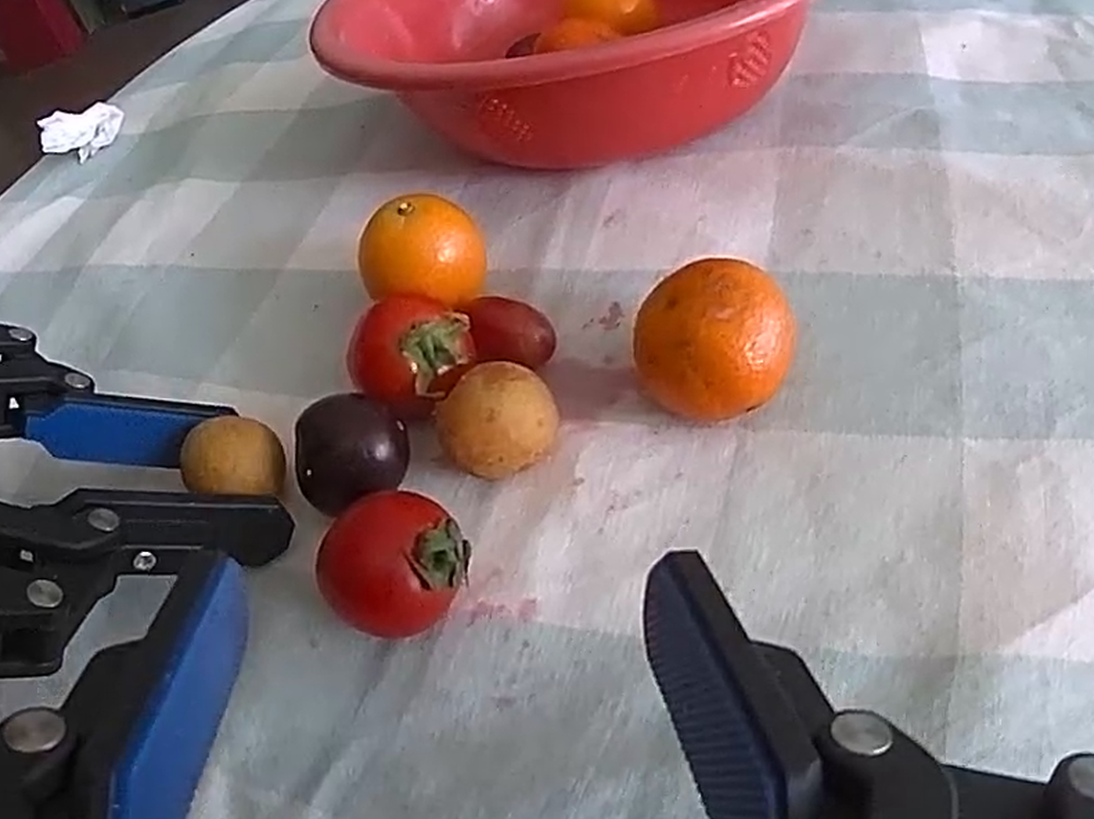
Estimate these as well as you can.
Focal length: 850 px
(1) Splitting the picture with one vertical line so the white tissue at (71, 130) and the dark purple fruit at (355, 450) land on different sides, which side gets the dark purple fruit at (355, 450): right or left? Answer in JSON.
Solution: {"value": "right"}
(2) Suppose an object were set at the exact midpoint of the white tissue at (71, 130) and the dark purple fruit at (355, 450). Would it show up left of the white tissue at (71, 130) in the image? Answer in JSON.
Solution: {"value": "no"}
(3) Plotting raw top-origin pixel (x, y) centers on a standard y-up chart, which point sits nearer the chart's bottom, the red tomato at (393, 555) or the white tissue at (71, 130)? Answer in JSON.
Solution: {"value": "the white tissue"}
